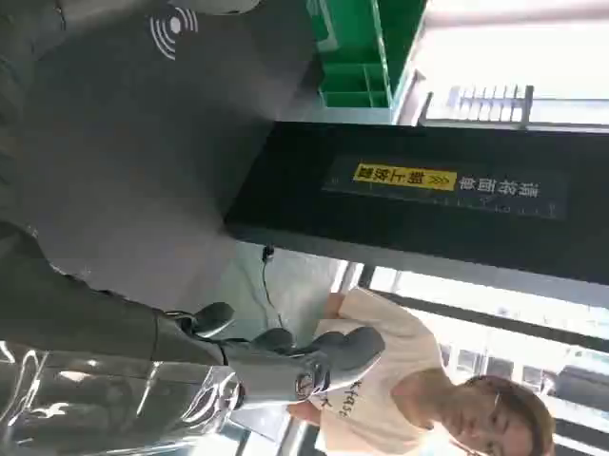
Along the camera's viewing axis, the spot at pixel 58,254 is 278 mm out.
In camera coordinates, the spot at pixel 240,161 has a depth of 455 mm.
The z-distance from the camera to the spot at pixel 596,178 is 343 mm.
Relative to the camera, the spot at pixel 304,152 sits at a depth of 459 mm.
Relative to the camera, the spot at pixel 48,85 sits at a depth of 255 mm.
